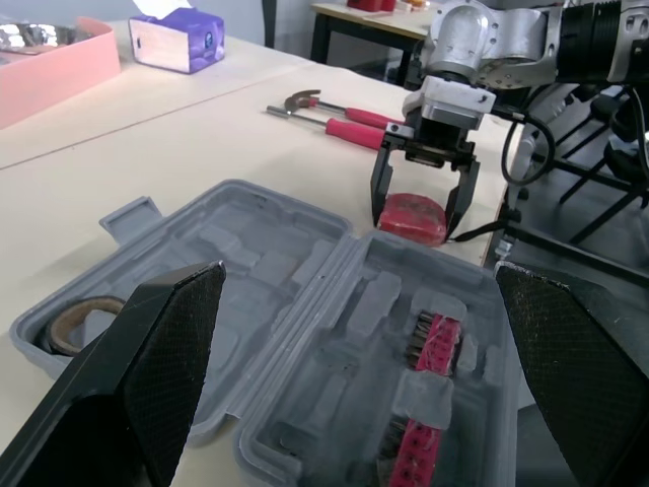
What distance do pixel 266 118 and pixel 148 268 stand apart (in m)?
0.310

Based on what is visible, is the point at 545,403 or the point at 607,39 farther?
the point at 607,39

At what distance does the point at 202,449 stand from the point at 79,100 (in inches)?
18.10

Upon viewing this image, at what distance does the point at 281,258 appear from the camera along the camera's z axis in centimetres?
28.6

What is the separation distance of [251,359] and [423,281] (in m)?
0.138

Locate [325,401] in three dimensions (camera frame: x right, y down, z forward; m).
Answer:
(0.000, 0.082, 0.205)

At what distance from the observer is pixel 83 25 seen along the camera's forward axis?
0.556 m

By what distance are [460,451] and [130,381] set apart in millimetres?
188

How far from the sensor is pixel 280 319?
0.791ft

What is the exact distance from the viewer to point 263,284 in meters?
0.263

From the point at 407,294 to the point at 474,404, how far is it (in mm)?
83

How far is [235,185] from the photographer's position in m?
0.340

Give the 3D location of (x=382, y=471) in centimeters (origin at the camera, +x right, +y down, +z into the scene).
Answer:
(2.6, 10.2, 17.6)

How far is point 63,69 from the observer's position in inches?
17.82

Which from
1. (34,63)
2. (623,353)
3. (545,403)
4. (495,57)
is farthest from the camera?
(34,63)

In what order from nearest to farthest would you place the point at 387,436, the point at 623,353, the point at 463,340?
the point at 623,353, the point at 387,436, the point at 463,340

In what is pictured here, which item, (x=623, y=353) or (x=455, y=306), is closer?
(x=623, y=353)

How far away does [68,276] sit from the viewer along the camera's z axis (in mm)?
252

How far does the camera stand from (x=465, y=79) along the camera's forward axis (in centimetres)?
30.5

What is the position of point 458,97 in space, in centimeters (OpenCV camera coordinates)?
(9.6, -10.4, 28.8)

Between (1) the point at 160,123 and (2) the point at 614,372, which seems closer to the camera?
(2) the point at 614,372

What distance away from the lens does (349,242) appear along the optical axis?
300mm

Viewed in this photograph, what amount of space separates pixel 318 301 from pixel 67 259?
0.561ft
